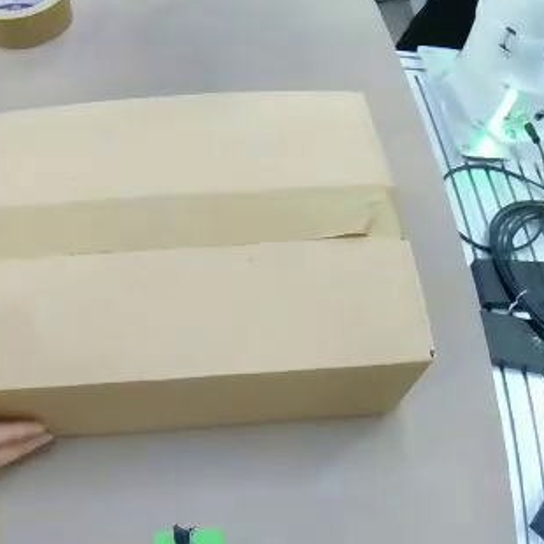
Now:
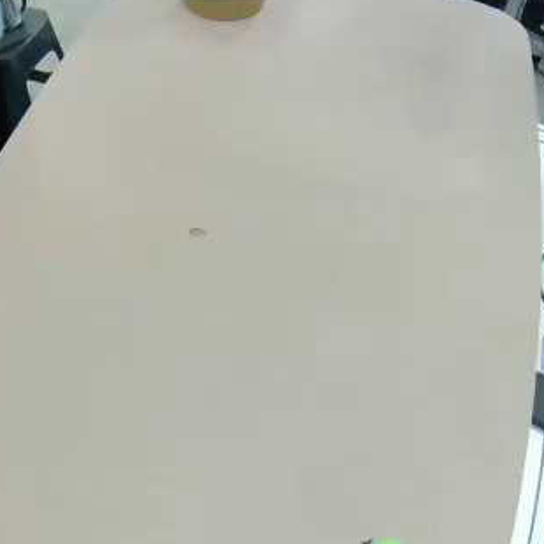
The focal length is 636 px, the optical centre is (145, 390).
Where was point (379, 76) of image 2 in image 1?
[217, 53]
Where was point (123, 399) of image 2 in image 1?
[54, 500]
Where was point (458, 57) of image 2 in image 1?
[293, 7]
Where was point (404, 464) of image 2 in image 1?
[377, 468]
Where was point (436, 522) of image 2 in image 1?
[430, 517]
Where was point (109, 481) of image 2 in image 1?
out of view
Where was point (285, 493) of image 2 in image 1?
out of view
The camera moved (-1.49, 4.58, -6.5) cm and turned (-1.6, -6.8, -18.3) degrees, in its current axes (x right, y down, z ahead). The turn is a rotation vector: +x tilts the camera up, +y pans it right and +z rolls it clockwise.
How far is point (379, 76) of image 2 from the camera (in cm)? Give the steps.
Same point in image 1: (217, 53)
Lens distortion: too large to triangulate
Depth ≈ 68.0 cm
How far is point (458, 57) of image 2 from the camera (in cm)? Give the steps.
Same point in image 1: (293, 7)
Lens distortion: too large to triangulate
Depth ≈ 69.3 cm
